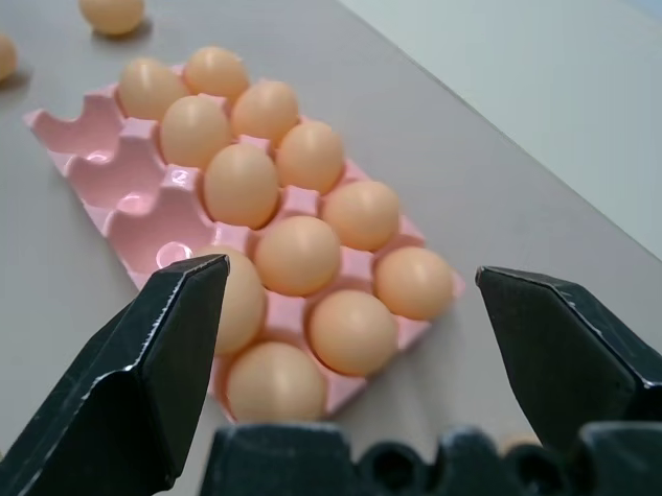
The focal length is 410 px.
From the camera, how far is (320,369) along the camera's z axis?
183mm

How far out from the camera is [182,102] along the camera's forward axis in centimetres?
23.3

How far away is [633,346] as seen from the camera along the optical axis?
63 millimetres

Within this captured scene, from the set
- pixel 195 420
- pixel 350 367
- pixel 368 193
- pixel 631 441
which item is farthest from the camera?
pixel 368 193

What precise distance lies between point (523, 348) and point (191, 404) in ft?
0.215

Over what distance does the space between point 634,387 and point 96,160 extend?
25.1 centimetres

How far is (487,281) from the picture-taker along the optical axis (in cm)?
10.1

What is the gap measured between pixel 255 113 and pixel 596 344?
231 millimetres

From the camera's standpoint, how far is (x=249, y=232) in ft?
0.683

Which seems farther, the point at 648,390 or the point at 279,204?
the point at 279,204

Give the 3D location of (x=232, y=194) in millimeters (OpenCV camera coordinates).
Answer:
(-51, -28, 213)

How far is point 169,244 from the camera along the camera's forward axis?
0.691 ft

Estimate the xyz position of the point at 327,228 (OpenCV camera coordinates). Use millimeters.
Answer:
(-2, -10, 204)

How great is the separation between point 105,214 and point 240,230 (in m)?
0.065

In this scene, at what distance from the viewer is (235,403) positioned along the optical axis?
0.550ft

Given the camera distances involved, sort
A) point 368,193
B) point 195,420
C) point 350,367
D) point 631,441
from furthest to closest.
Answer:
point 368,193
point 350,367
point 195,420
point 631,441

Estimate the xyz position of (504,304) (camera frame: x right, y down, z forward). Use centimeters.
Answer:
(3.9, 1.3, 9.2)

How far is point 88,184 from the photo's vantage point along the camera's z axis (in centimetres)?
22.1

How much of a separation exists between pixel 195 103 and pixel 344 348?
6.29 inches

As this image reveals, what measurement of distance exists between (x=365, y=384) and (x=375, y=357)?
0.030m

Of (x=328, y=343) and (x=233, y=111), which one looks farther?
(x=233, y=111)

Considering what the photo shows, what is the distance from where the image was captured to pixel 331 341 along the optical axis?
0.602ft

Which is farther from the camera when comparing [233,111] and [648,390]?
[233,111]
